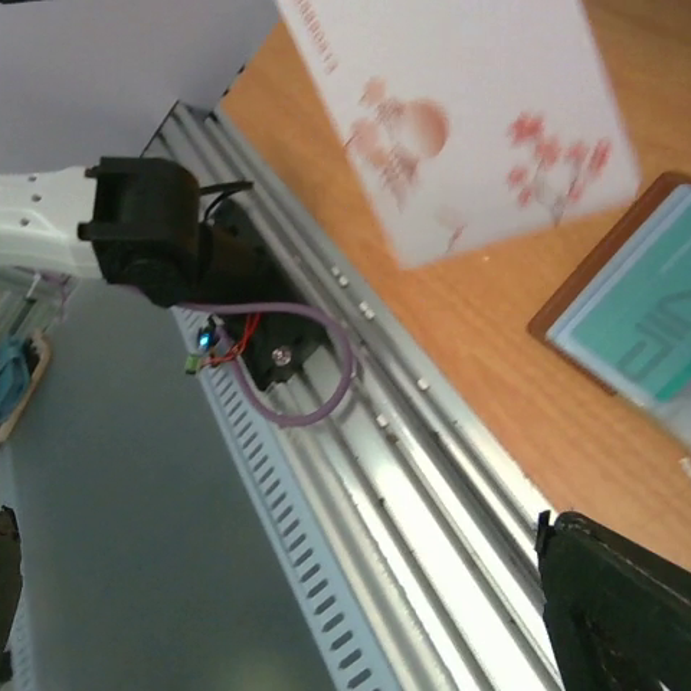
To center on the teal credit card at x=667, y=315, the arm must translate right.
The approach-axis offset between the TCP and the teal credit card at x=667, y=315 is 6.6 inches.
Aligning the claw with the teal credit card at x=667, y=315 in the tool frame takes 7.0 inches right and 1.2 inches down.
